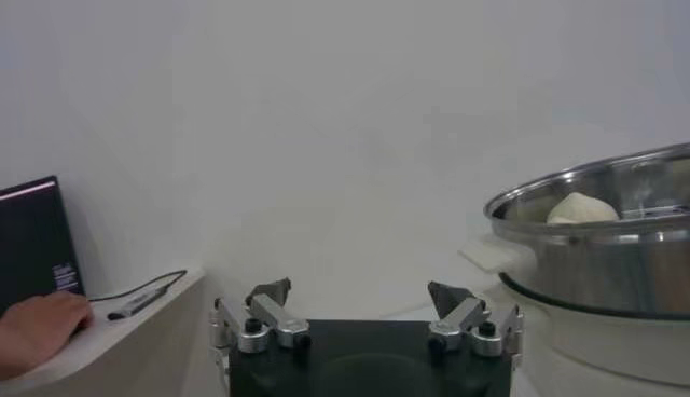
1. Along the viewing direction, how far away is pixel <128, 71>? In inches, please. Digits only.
26.8
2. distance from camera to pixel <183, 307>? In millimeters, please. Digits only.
734
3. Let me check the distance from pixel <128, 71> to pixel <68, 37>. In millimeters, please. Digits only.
134
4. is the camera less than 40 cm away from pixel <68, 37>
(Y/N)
N
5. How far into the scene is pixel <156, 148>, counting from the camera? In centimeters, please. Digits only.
69.7
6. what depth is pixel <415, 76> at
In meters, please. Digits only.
0.655
